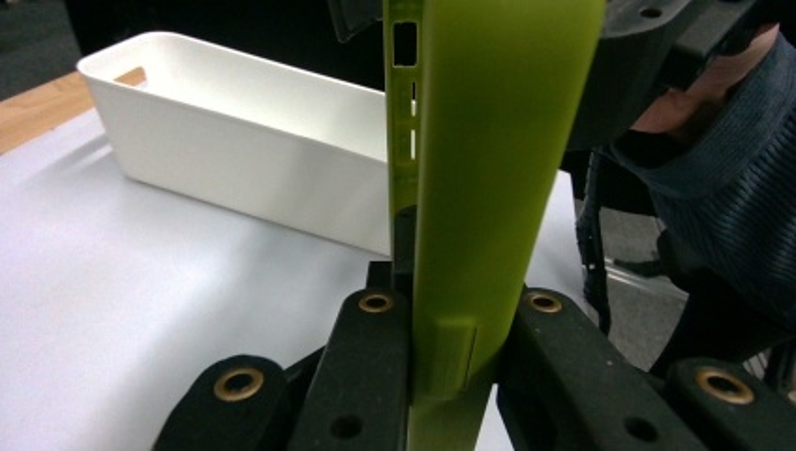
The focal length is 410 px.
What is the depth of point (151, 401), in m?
0.22
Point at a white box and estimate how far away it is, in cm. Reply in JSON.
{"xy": [250, 134], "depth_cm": 27.5}
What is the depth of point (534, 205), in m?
0.05
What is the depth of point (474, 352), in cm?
7.2
